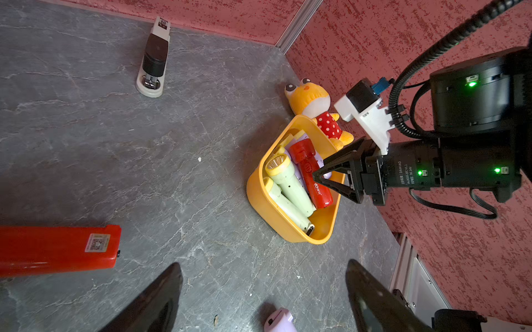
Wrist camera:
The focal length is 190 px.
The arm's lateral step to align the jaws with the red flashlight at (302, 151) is 7.0cm right.
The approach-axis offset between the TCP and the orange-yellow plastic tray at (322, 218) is 20.2cm.
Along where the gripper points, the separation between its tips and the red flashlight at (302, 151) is 25.3cm.
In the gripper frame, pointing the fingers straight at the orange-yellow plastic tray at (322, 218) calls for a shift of 10.7cm right and 14.9cm down.
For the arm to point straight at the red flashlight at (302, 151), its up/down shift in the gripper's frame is 4.6cm down.
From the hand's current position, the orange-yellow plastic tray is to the right.
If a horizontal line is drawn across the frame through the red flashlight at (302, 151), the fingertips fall below it.
